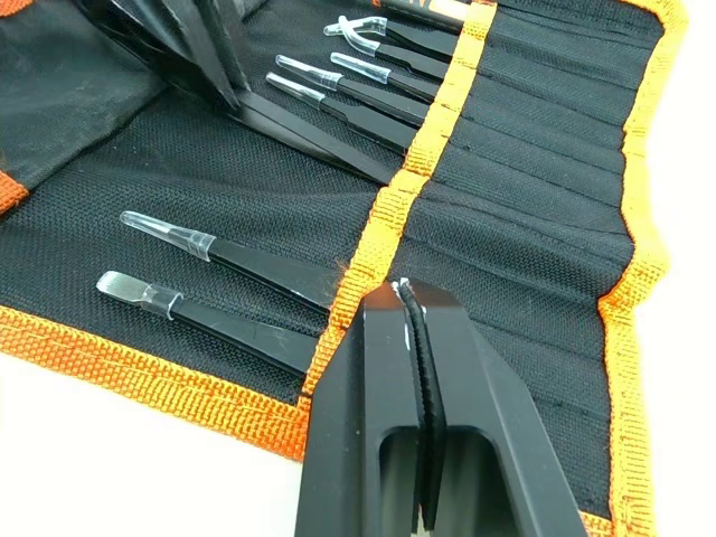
shallower of pixel (539,69) and pixel (416,181): pixel (416,181)
lens-to-pixel (269,283) distance: 107 millimetres
depth at pixel (90,506): 84 millimetres
depth order pixel (480,19) vs pixel (226,48) - farther: pixel (480,19)
viewer distance to pixel (540,223): 119 millimetres
3D dist pixel (540,223) to pixel (269,283): 73 millimetres
true distance pixel (480,19) to pixel (416,181): 88 millimetres
